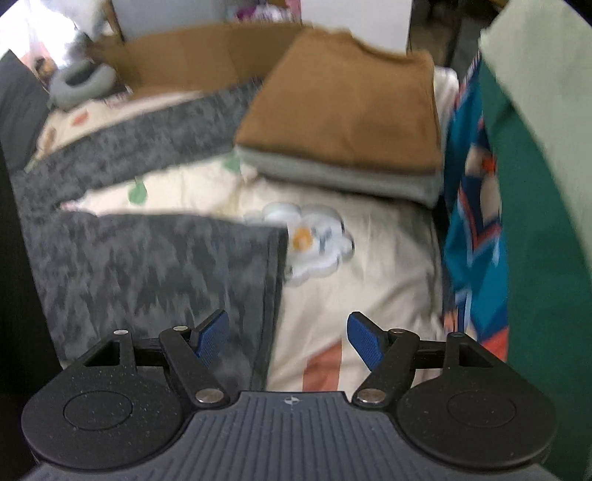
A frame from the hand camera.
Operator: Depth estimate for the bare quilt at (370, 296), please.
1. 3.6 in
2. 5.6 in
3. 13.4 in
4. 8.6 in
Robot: 3
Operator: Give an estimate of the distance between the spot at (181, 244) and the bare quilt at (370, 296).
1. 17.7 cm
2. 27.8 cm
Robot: 2
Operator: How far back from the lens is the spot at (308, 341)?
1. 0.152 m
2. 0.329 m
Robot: 2
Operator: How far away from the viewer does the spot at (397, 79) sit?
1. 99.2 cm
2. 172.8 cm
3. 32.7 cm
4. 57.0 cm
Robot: 3
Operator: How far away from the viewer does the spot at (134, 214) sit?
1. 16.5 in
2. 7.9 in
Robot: 1
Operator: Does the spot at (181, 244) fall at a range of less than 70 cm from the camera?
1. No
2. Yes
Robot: 2
